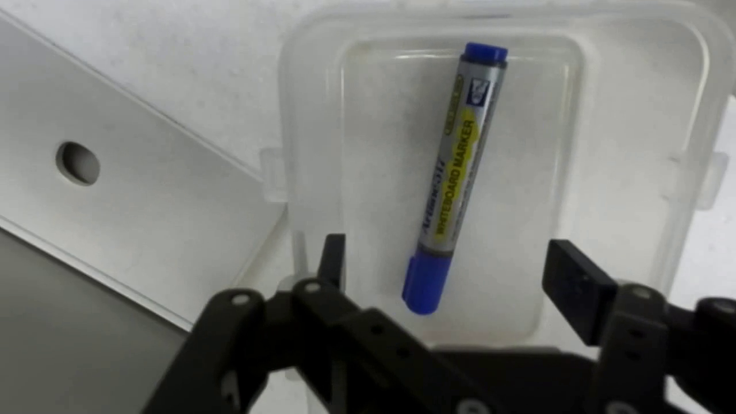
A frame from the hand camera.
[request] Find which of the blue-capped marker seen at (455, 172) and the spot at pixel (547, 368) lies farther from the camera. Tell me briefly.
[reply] The blue-capped marker seen at (455, 172) is further away.
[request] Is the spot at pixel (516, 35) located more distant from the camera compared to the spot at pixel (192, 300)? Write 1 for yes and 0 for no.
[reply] 0
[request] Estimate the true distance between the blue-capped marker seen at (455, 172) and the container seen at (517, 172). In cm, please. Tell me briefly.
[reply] Close to 3.9 cm.
